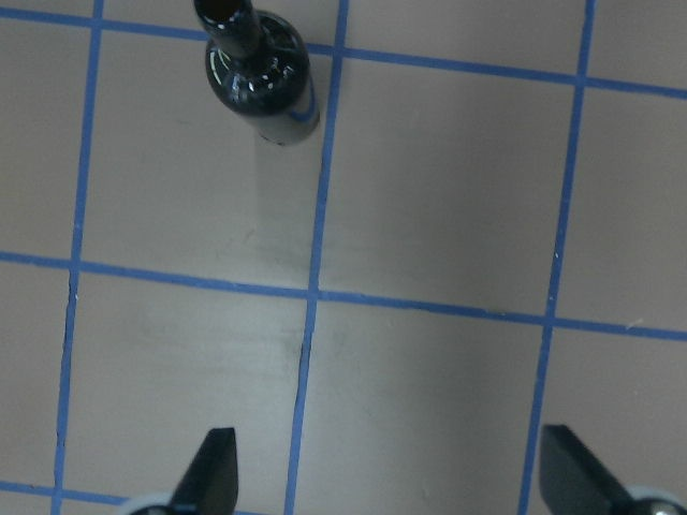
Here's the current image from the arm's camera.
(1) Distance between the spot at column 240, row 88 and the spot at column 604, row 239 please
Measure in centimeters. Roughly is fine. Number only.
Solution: 37
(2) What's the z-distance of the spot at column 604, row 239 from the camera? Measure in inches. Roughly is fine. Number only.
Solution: 19
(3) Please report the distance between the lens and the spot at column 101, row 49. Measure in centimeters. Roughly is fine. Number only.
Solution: 47
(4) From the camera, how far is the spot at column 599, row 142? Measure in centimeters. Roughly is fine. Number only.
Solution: 48
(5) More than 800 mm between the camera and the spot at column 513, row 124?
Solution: No.
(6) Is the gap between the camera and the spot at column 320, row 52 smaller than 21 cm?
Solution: No.
